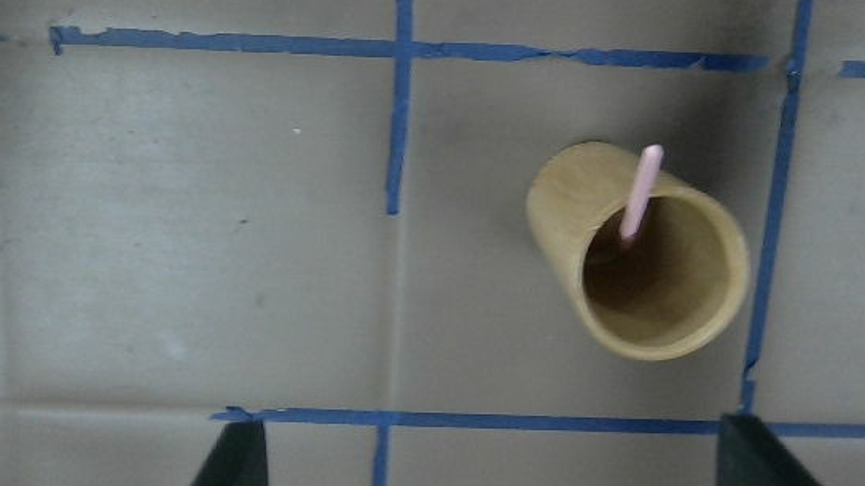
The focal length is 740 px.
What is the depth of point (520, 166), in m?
0.45
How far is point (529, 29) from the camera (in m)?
0.44
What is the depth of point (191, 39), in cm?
43.5
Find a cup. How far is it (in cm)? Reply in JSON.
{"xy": [655, 297], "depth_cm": 39.8}
